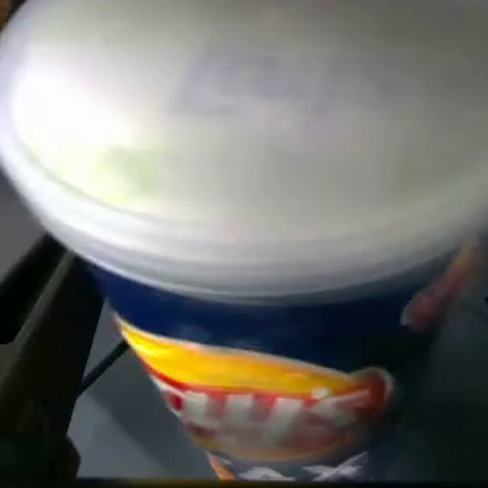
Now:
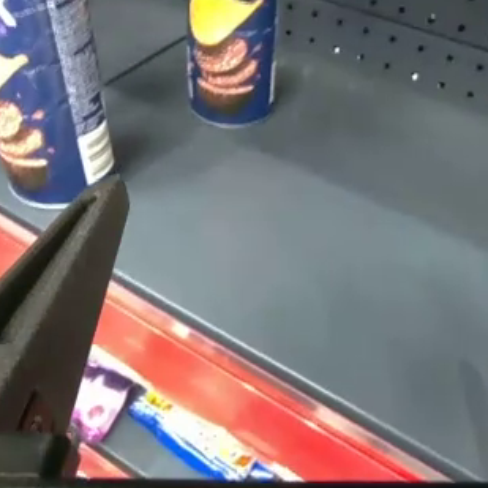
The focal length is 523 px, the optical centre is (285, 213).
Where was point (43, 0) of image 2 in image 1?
out of view
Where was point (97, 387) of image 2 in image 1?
out of view
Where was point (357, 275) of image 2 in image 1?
out of view
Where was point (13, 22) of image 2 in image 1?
out of view
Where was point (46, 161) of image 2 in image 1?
out of view
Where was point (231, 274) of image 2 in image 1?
out of view
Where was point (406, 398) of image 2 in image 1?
out of view
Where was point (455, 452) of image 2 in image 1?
out of view
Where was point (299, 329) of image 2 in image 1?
out of view
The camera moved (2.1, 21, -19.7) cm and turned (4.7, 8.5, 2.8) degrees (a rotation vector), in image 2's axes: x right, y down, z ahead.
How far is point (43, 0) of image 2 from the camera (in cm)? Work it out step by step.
Same point in image 1: out of view, so can't triangulate
Depth by eye ≈ 23.1 cm
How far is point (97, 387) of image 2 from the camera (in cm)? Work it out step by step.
Same point in image 1: out of view, so can't triangulate
Depth by eye ≈ 65.1 cm
